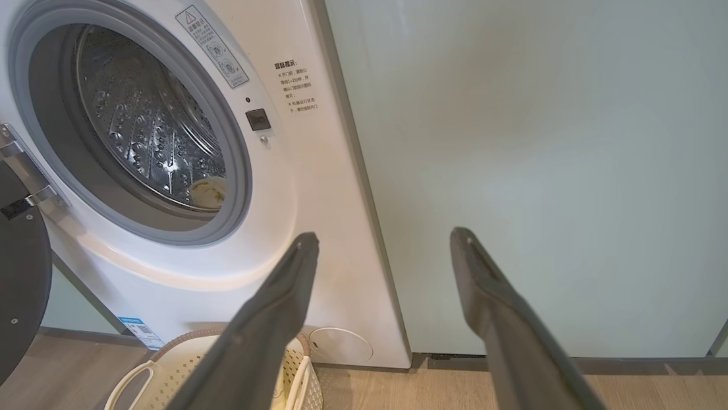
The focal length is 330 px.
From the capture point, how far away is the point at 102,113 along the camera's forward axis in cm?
50.9

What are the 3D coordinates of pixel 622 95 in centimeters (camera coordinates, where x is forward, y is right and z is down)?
(24.9, 21.5, -9.1)

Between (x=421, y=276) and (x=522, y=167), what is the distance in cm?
18.8

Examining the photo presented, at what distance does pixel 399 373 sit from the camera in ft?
1.901

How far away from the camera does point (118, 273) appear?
1.881ft

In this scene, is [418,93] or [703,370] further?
[703,370]

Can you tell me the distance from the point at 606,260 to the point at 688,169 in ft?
0.406

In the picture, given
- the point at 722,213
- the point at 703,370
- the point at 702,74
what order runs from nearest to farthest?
the point at 702,74, the point at 722,213, the point at 703,370

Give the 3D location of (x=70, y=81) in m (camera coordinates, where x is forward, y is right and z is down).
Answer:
(0.453, -0.408, -0.172)

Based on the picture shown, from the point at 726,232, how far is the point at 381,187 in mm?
360

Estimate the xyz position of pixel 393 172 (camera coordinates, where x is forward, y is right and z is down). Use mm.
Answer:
(338, 31, -34)

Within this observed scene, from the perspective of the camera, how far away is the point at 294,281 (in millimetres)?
87

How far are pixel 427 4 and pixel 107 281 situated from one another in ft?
2.279

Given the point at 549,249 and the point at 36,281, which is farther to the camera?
the point at 36,281

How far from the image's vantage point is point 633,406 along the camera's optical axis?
0.445m

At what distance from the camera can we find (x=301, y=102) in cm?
31.3

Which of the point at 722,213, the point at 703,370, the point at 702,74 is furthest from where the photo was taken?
the point at 703,370

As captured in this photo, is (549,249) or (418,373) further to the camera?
(418,373)

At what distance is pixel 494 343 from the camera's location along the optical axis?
0.075m

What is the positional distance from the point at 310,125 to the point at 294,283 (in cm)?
26.1

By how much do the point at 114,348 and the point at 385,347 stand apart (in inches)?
29.53

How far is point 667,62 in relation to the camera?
22.9 centimetres

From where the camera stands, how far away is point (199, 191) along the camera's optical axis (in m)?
0.532
